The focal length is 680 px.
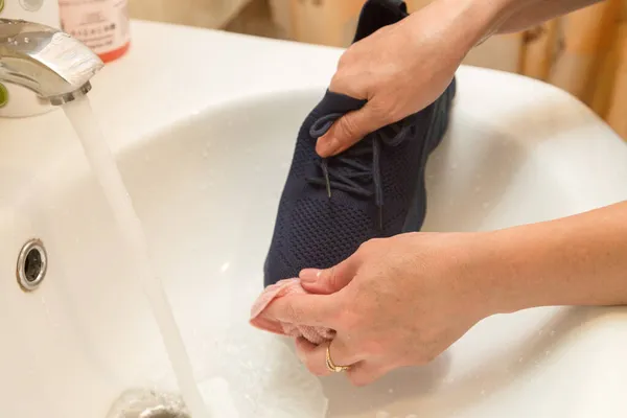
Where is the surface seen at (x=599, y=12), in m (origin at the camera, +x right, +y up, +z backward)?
(0.33, 0.23, -0.78)

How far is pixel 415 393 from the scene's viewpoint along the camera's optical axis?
22.7 inches

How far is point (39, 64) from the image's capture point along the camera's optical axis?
0.43 metres

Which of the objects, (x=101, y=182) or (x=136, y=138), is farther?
(x=136, y=138)

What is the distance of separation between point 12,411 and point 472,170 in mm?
453

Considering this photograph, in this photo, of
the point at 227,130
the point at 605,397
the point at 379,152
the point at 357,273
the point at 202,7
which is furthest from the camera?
the point at 202,7

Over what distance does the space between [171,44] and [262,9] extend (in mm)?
374

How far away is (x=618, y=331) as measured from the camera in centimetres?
44

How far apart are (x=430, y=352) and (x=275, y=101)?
0.32 metres

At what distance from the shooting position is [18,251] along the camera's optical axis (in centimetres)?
52

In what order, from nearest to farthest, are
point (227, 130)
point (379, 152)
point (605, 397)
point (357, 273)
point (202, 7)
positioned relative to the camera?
point (605, 397) < point (357, 273) < point (379, 152) < point (227, 130) < point (202, 7)

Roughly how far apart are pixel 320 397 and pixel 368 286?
0.19 meters

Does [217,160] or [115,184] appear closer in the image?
[115,184]

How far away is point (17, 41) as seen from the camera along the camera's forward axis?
1.44ft

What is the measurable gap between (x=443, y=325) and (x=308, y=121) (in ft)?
0.74

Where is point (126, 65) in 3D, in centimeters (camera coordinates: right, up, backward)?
(-19, 15, -70)

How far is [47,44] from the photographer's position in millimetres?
438

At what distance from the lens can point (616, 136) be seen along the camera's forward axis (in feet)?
1.99

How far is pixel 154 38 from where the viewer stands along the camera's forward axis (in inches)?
29.5

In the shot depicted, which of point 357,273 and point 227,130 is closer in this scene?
point 357,273

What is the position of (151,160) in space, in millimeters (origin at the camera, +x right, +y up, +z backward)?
(-153, 46, -642)

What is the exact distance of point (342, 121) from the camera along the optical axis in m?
0.58

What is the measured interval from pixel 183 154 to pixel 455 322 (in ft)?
1.08
